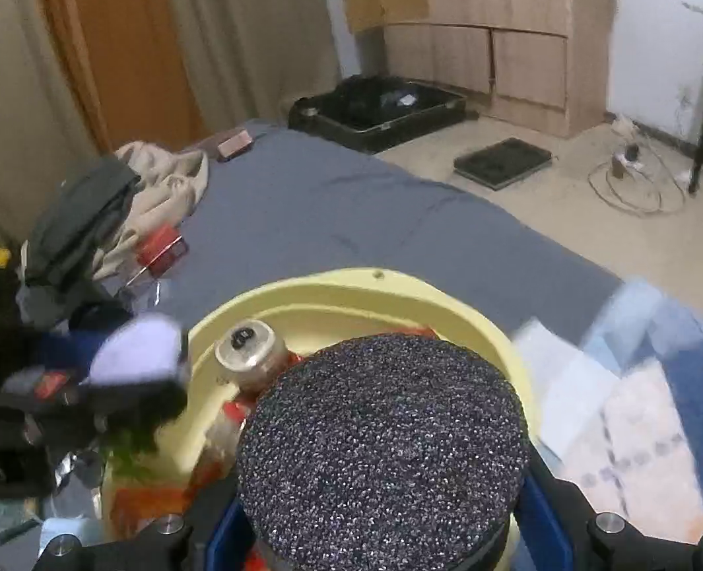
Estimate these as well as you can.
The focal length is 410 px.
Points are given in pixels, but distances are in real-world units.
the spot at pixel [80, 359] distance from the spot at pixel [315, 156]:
18 in
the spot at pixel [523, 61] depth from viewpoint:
57 in
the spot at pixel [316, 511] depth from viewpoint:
3 in
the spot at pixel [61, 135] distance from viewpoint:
54 in
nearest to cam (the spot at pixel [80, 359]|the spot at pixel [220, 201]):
the spot at pixel [80, 359]
